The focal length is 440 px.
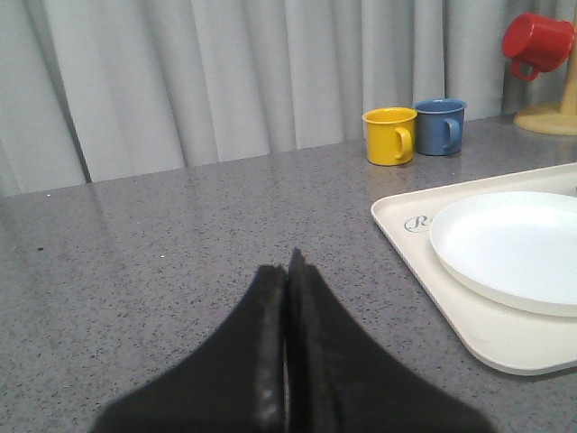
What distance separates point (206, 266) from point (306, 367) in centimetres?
39.3

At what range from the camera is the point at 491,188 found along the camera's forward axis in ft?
1.735

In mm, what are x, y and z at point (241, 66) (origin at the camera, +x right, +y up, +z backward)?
(-75, 204, -694)

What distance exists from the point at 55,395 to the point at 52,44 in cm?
52.9

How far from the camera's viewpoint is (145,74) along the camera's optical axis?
0.676m

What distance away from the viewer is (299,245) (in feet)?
1.554

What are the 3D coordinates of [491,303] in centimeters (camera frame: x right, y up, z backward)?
(16.1, -8.5, -35.5)

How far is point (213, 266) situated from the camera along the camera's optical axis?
1.503ft

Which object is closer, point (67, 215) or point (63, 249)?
point (63, 249)

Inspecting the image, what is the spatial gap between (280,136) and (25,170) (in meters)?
0.412

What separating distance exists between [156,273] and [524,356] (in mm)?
337

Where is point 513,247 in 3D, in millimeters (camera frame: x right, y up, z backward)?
(209, -48, -415)

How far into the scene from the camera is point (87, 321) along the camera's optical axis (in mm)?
401

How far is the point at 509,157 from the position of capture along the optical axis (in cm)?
62.0

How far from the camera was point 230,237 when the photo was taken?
1.671ft

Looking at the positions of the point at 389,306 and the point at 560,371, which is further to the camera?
the point at 389,306

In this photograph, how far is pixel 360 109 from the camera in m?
0.768

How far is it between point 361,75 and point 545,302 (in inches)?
20.07

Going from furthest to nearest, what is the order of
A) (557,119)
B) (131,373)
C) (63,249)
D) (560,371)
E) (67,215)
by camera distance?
(557,119), (67,215), (63,249), (131,373), (560,371)

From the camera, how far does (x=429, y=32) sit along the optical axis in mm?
718

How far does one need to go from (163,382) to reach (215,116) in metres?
0.679

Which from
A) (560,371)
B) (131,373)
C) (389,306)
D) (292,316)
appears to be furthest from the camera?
(389,306)
